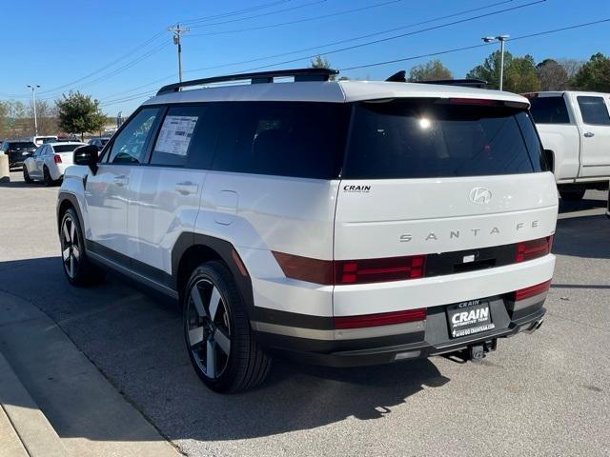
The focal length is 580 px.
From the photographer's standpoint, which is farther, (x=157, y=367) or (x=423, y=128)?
(x=157, y=367)

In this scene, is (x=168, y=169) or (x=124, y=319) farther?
(x=124, y=319)

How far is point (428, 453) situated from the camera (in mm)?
3131

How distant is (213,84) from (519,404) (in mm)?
3096

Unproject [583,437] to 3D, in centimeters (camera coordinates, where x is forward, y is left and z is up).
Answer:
(328, -157, -118)

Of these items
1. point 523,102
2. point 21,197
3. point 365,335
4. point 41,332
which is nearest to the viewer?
point 365,335

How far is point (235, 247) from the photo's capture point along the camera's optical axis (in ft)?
11.3

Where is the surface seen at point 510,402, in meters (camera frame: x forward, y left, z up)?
(3.71, -1.31, -1.11)

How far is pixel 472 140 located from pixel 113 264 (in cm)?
336

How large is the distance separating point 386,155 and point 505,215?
34.5 inches

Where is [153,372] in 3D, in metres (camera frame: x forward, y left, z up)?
(4.22, 1.09, -1.04)

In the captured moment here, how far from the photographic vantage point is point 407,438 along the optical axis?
3285mm

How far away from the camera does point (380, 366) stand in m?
4.23

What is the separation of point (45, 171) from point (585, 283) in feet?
64.5

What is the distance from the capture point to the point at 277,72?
12.4ft

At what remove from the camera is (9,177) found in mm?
25953

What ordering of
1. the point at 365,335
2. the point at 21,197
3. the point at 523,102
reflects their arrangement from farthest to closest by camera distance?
the point at 21,197 → the point at 523,102 → the point at 365,335

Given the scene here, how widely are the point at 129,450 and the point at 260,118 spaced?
2.09 meters

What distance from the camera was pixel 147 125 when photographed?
4.92 metres

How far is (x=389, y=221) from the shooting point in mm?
3016

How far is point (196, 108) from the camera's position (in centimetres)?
433

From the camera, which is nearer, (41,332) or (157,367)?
(157,367)

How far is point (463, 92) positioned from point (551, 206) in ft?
3.25
